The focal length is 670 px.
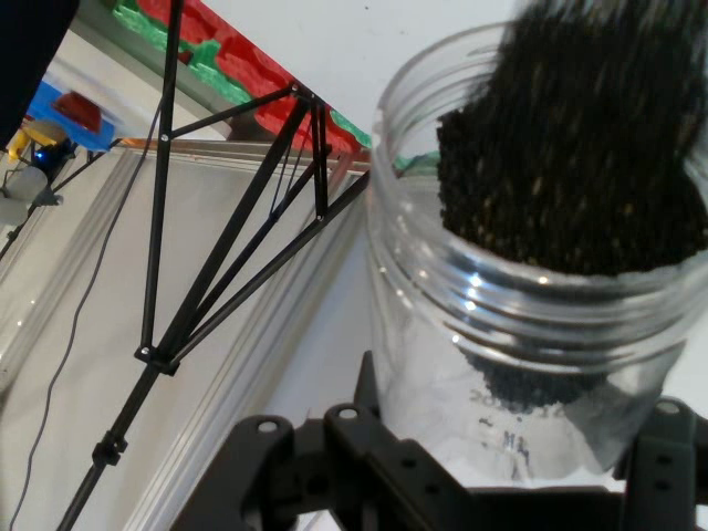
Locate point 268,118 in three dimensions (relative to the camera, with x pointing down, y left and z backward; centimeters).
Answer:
(-27.0, 15.7, -123.2)

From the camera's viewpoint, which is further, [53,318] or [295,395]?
[53,318]

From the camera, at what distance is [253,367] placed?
1162mm

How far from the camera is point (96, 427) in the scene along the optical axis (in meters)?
1.54

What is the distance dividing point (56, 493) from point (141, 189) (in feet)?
3.08

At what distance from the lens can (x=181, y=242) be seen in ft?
5.63

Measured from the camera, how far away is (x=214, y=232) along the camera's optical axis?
5.279 feet

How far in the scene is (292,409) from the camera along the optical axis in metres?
1.05

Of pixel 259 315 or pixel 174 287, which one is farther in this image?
pixel 174 287

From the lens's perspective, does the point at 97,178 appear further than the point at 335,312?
Yes

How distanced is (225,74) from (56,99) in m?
0.76

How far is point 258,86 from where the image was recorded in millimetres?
1052

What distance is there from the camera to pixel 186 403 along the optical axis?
50.10 inches

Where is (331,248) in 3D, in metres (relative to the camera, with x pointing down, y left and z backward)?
(-0.030, 0.039, -1.170)

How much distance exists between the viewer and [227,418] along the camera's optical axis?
1150mm

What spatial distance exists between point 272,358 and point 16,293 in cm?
177.2

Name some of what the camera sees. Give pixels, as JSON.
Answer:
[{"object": "jar", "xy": [531, 278]}, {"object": "granules", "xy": [575, 155]}]

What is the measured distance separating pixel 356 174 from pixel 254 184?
10.81 inches
